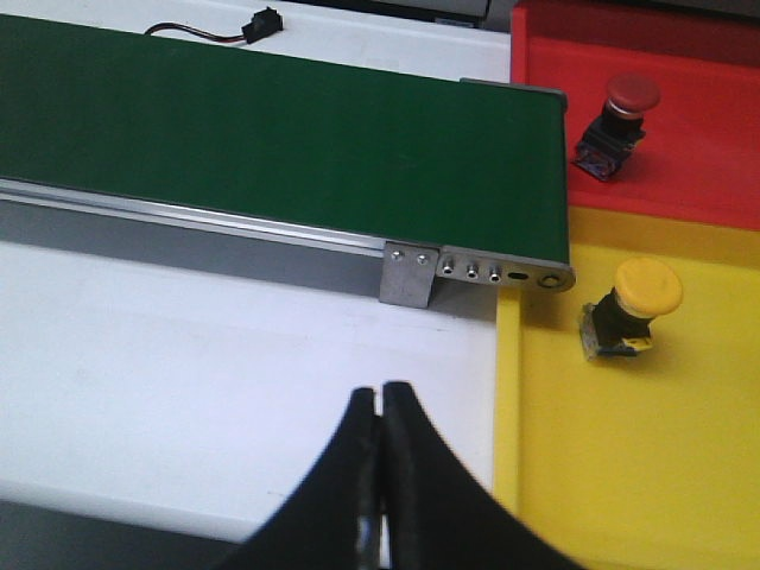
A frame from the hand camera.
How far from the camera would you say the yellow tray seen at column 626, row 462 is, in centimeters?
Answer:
Estimated at 34.8 cm.
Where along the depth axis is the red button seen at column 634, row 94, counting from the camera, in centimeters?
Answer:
Around 41.7 cm.
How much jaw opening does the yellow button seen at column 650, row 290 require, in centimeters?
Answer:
3.6 cm, roughly.
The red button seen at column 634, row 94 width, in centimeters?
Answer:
The red button seen at column 634, row 94: about 3.6 cm.
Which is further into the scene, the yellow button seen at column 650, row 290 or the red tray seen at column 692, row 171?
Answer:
The red tray is farther.
